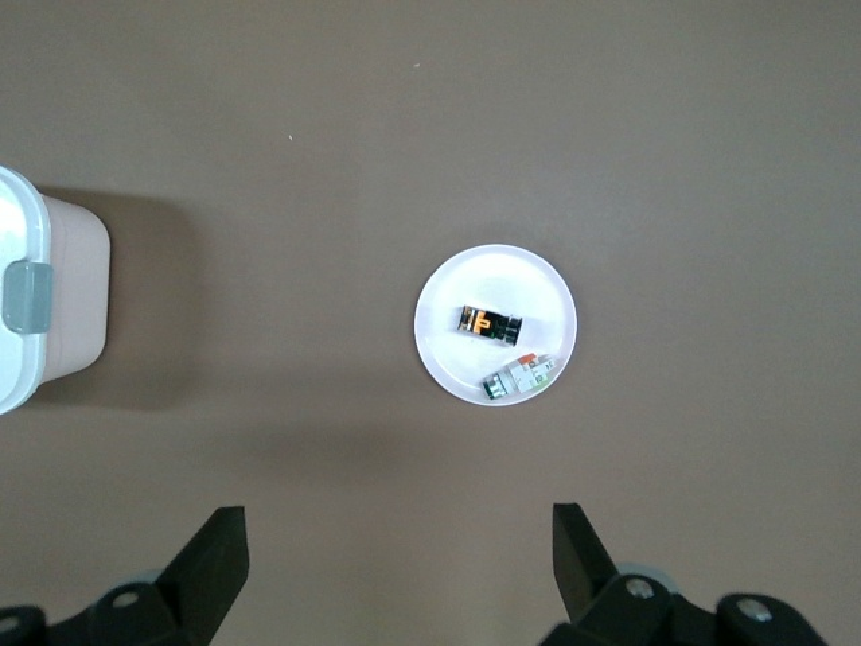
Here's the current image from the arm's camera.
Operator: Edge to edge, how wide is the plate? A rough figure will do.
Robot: Roughly 0.18 m.
